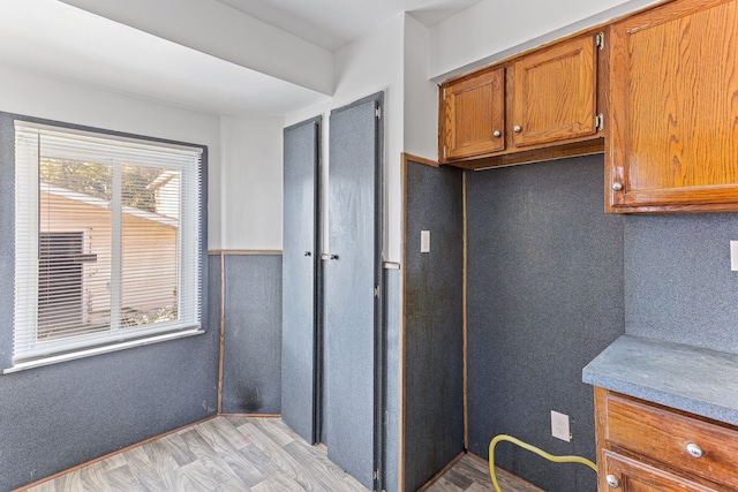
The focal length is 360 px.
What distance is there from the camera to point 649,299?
1.48m

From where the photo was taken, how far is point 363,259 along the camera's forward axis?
2020 millimetres

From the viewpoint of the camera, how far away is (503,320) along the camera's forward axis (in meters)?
2.09

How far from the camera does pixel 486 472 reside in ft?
6.82

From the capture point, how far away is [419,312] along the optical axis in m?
1.95

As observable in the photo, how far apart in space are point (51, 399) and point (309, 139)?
7.05ft

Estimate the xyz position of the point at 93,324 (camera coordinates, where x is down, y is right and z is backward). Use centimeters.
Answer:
(48, -170, -221)

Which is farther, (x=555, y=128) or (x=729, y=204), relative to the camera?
(x=555, y=128)

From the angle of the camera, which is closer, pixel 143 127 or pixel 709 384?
pixel 709 384

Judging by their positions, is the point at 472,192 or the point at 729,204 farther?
the point at 472,192

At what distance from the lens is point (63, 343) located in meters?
2.10

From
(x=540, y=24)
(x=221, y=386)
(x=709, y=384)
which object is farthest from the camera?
(x=221, y=386)

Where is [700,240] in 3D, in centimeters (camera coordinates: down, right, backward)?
(-2, 127, -137)

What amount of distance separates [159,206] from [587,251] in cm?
263

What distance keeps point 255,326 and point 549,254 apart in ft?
6.77

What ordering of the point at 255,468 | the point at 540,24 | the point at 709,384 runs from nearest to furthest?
the point at 709,384 < the point at 540,24 < the point at 255,468

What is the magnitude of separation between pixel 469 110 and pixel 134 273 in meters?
2.32

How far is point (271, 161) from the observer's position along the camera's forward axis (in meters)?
2.72

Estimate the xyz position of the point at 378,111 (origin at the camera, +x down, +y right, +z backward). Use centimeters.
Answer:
(-74, 5, -195)

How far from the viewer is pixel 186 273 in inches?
102

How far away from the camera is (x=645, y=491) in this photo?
42.4 inches

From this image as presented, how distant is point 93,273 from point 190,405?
1115 mm

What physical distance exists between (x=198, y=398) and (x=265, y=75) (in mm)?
2242
